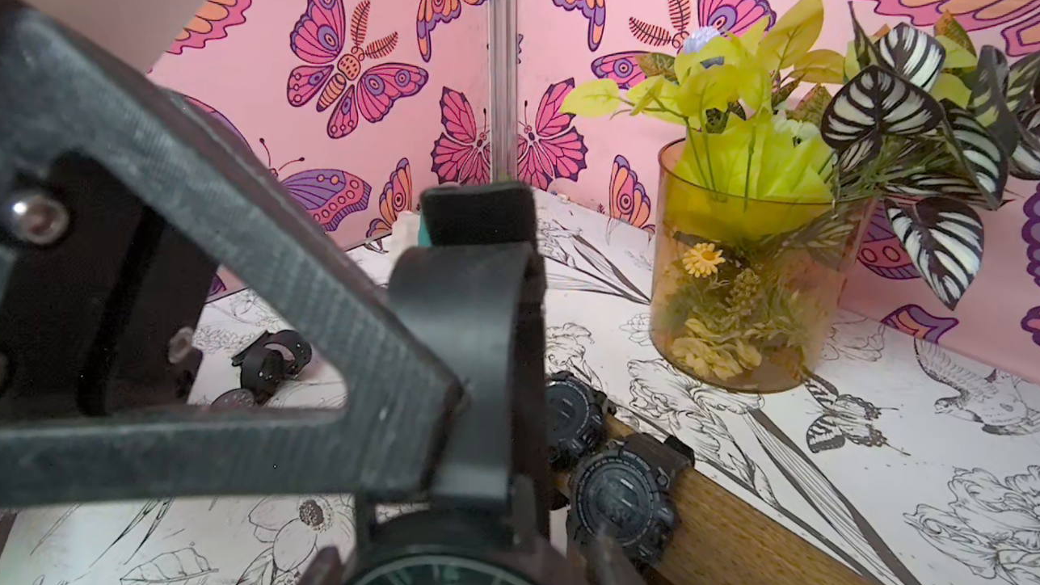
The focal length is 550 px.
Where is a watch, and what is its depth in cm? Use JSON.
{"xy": [622, 483], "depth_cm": 27.0}
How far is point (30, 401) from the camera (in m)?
0.08
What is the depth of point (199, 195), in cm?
7.1
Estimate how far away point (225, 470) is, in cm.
7.0
